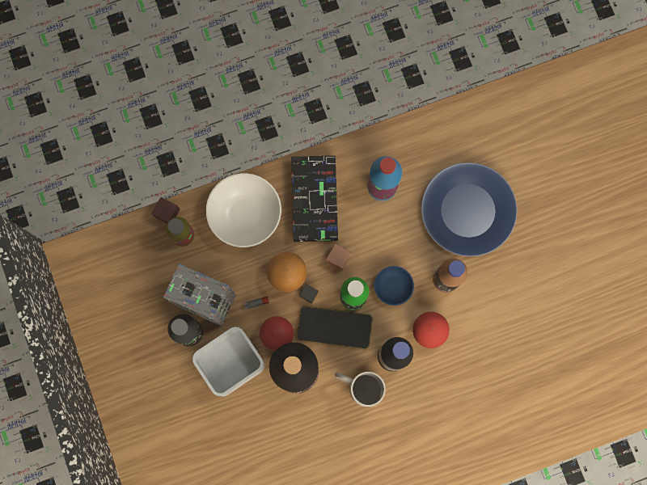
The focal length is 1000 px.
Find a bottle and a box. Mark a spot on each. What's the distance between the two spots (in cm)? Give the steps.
Bottle: pixel (293, 368), depth ≈ 170.6 cm
Box: pixel (200, 294), depth ≈ 187.1 cm
Gap across the image ≈ 21.5 cm
Depth gap = 187.1 − 170.6 = 16.5 cm
Distance = √(gap across the image² + depth gap²) = √(21.5² + 16.5²) = 27.1 cm
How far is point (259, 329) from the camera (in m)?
2.028
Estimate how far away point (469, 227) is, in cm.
205.8
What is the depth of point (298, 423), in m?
1.997
